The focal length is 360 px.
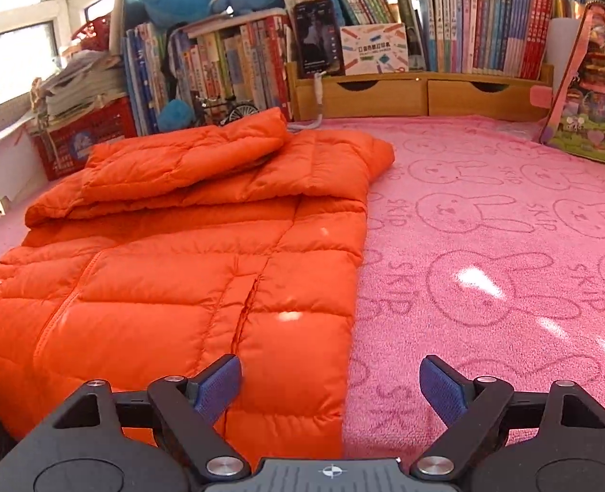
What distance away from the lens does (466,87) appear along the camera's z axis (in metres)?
0.543

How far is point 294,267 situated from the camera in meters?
0.219

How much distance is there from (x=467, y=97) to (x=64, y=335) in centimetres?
65.9

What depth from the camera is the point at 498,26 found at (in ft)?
1.632

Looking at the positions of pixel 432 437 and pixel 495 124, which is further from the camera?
pixel 495 124

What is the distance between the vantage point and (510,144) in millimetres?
450

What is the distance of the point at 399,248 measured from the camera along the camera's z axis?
0.271 m

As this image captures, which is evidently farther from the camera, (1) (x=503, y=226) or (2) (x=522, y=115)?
(2) (x=522, y=115)

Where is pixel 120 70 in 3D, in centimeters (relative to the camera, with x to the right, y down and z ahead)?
(-42.9, -41.3, 68.3)

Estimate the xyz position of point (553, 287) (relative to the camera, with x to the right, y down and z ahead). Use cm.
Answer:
(17.3, 2.6, 20.2)

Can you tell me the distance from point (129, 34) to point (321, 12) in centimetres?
41.0

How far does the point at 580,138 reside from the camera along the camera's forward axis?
380 millimetres

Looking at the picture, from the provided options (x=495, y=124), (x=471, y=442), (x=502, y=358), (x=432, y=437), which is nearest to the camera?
(x=471, y=442)

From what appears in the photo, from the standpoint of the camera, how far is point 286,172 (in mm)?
319

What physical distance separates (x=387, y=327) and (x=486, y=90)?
547mm

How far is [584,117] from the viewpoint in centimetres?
36.5

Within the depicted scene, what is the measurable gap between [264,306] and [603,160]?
0.505 meters

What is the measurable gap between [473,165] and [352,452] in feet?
1.217

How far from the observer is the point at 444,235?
27.8 centimetres

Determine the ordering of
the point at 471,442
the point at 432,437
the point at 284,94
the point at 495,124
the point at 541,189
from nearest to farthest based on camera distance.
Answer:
the point at 471,442 → the point at 432,437 → the point at 541,189 → the point at 495,124 → the point at 284,94

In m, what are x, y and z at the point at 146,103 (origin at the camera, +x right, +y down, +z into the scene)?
(-0.352, -0.322, 0.700)

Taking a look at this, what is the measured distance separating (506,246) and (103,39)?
89.0 cm

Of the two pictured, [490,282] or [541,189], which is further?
[541,189]
